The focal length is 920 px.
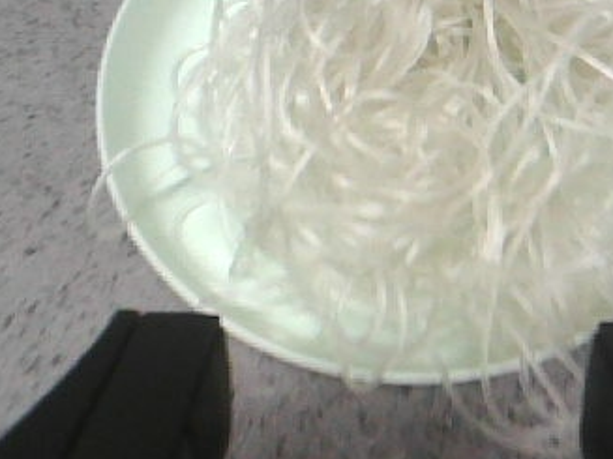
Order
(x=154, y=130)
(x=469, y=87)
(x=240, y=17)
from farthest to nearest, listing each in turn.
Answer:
(x=154, y=130), (x=240, y=17), (x=469, y=87)

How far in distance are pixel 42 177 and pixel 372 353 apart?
11.7cm

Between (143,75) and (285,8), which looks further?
(143,75)

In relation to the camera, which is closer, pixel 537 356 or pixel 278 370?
pixel 537 356

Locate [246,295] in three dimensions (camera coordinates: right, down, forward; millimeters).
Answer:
(-16, 17, 250)

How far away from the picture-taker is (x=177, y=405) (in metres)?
0.097

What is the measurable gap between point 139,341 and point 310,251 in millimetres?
146

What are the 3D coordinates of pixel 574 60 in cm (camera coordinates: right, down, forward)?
(6.7, -4.2, 22.4)

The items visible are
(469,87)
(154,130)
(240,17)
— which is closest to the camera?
(469,87)

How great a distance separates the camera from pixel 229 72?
0.823ft

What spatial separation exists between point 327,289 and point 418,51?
0.070m

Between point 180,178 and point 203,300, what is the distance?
0.044m

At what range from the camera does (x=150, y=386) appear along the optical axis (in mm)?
100

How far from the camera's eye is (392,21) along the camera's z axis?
0.229 meters

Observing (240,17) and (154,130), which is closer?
(240,17)

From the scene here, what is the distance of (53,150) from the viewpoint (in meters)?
0.290

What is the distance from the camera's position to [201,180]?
0.887 feet

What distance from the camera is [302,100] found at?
0.237m

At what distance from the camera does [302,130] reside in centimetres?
23.9

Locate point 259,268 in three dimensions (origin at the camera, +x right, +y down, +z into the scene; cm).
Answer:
(-1.3, 1.1, 25.8)

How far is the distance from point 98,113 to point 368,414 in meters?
0.114

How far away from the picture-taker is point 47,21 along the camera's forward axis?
12.26 inches

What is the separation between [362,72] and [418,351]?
0.073 meters
